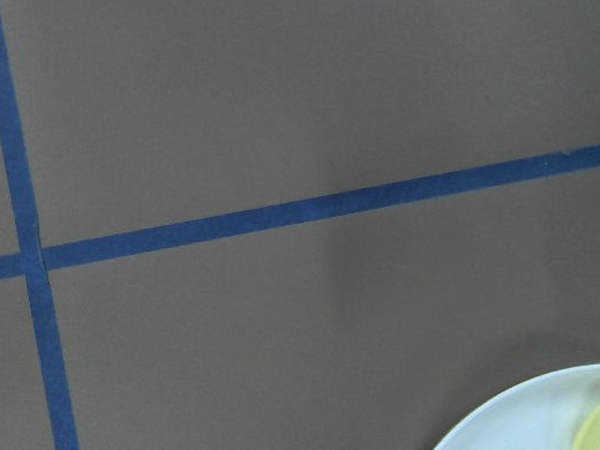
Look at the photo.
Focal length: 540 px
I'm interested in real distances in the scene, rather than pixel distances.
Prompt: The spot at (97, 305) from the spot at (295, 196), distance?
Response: roughly 9.7 centimeters

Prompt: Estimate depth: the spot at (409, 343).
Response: roughly 23.1 centimeters

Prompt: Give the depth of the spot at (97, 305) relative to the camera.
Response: roughly 22.9 centimeters

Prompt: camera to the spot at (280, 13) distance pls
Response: roughly 23.8 centimeters

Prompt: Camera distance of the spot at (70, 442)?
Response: roughly 22.6 centimeters

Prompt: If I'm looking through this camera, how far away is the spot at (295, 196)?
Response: roughly 23.4 centimeters

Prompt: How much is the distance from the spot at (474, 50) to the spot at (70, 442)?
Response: roughly 24.4 centimeters

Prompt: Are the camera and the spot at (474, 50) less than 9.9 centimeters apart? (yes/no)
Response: no

